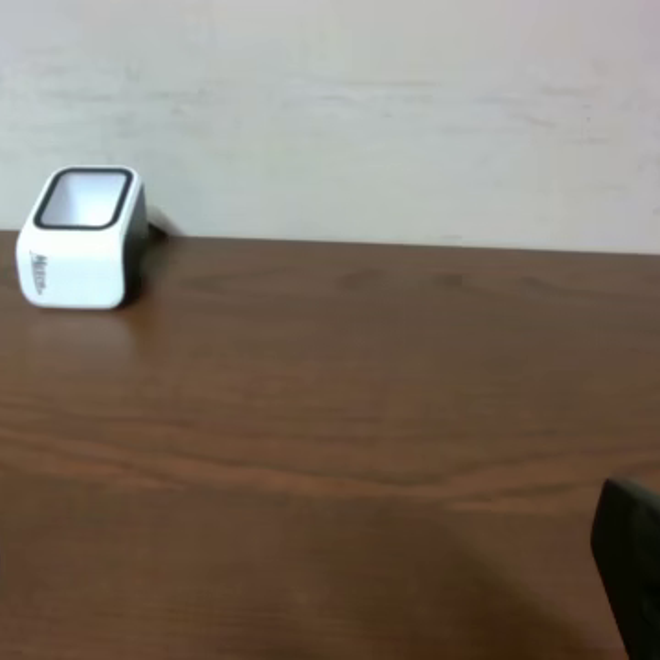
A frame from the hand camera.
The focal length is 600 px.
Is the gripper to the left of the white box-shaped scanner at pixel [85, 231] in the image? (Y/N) N
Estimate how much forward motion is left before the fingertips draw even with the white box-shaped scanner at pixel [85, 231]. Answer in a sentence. In the gripper's forward direction, the gap from the tips to the white box-shaped scanner at pixel [85, 231] measures 386 millimetres.
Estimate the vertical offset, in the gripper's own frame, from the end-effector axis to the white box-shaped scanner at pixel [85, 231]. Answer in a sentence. In the gripper's own frame, the vertical correction needed to align with the white box-shaped scanner at pixel [85, 231] is 55 millimetres down.
